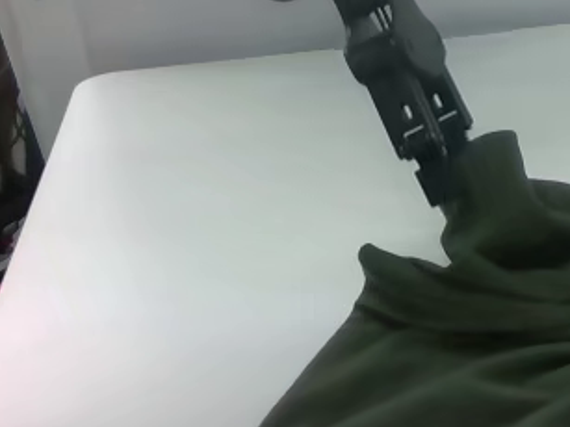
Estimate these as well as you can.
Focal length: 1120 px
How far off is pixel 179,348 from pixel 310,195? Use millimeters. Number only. 146
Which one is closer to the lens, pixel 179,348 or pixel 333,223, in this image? pixel 179,348
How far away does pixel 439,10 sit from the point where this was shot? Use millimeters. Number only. 816
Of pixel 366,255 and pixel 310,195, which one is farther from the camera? pixel 310,195
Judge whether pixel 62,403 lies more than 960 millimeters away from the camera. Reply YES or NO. NO
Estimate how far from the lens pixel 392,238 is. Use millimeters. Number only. 549
